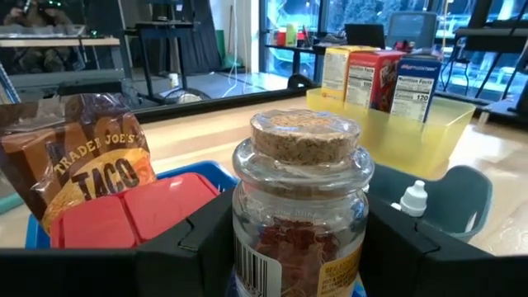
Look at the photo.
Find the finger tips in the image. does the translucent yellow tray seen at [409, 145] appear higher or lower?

higher

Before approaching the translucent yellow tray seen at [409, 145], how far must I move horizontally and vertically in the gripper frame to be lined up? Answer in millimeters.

145 mm to the right; 38 mm down

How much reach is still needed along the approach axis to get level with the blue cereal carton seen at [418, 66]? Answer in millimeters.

206 mm

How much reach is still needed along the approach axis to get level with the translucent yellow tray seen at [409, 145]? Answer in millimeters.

179 mm

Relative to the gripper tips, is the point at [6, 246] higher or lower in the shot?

lower

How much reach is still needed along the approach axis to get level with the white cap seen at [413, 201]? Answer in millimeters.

73 mm

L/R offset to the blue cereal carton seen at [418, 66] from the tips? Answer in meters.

0.155 m to the right

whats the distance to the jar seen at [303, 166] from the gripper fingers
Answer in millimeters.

47 mm

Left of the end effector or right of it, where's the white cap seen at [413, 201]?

right

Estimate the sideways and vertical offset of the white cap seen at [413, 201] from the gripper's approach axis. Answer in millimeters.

97 mm to the right; 45 mm down

